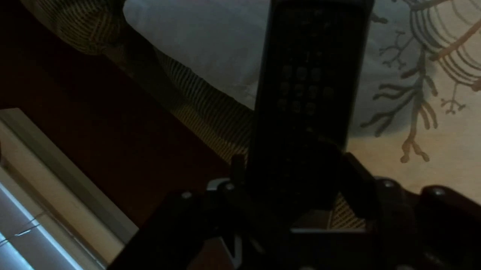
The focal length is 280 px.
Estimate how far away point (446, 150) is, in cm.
20.0
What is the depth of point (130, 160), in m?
0.503
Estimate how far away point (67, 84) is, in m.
0.511
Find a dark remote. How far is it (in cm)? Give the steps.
Position in the image: (316, 34)
Endpoints: (257, 97), (350, 114)
Apparent size = √((350 - 257)² + (114 - 97)²) = 95 px
Actual size ≈ 5.1 cm
Depth = focal length × actual size / apparent size = 280 × 5.1 / 95 = 15.0 cm
